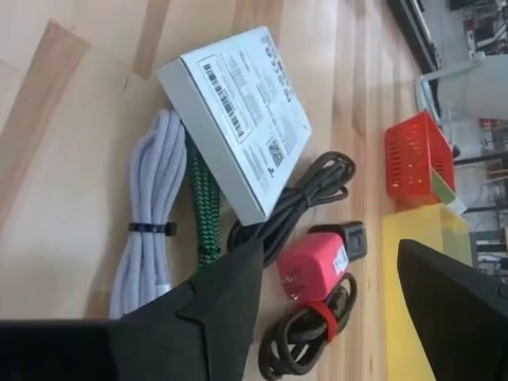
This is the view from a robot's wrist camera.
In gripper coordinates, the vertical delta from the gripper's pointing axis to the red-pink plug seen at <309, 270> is 7 centimeters down.
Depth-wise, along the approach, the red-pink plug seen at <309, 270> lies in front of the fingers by 9 centimeters.
